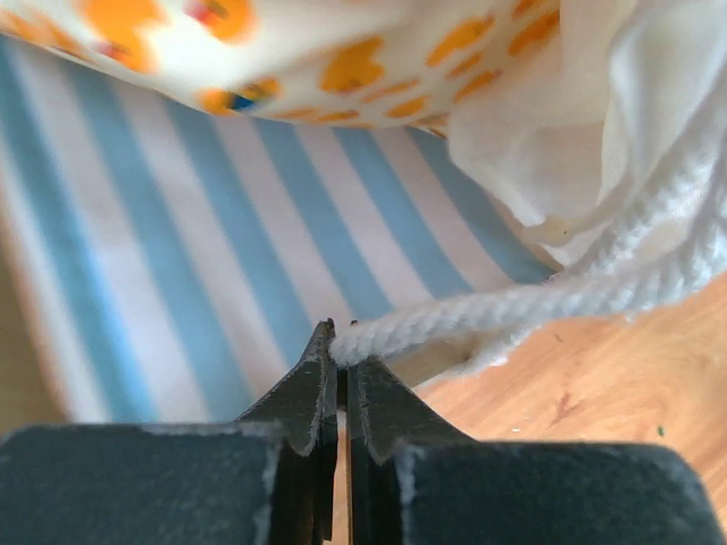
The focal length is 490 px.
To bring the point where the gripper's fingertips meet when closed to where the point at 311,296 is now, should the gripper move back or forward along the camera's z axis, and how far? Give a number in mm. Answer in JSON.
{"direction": "forward", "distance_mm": 92}

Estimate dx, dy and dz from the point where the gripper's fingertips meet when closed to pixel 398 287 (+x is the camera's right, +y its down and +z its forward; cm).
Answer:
(2.3, -1.1, 10.0)

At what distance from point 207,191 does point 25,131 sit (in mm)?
92

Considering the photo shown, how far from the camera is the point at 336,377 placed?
0.10 m

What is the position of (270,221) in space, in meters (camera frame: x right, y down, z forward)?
(-0.047, -0.026, 0.250)

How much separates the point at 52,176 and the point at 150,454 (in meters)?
0.24

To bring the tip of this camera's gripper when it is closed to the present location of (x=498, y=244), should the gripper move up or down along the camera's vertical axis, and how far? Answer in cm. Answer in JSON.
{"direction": "up", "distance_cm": 3.3}

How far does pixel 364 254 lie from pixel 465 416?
0.440 ft

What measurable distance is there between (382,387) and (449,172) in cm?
20.2

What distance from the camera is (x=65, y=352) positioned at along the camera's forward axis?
0.20m

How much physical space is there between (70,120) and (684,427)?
0.41 meters

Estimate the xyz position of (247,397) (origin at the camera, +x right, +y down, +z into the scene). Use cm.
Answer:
(-5.2, 5.6, 21.8)

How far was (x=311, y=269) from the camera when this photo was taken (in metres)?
0.25

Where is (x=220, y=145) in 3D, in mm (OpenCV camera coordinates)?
(-75, -67, 257)

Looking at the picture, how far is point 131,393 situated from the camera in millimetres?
205

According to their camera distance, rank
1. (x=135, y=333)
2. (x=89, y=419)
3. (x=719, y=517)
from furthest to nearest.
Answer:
(x=719, y=517) → (x=135, y=333) → (x=89, y=419)

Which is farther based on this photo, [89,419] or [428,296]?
[428,296]

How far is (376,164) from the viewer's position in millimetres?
272

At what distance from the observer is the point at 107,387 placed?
0.659ft

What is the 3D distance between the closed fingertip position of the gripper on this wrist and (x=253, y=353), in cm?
9.0

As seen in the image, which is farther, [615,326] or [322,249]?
[615,326]

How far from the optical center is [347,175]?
267 millimetres

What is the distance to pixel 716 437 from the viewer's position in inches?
12.95

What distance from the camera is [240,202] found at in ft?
0.82

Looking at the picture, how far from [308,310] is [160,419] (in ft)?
0.27

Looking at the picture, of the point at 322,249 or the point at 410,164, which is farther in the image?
the point at 410,164

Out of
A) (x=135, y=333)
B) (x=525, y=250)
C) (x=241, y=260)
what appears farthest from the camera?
(x=525, y=250)
